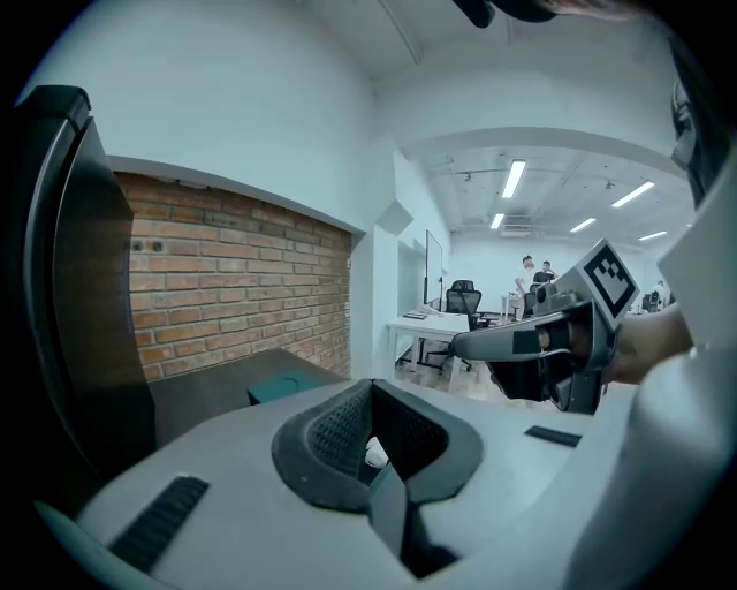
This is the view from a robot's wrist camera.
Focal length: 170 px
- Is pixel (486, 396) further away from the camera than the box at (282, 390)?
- Yes.
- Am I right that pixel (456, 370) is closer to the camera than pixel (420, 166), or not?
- Yes.
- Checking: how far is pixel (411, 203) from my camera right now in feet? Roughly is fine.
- ~4ft.
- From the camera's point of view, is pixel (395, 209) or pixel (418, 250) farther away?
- Pixel (418, 250).
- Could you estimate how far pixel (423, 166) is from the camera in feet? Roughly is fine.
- ~8ft.
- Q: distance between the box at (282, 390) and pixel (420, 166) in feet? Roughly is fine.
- ~11ft.
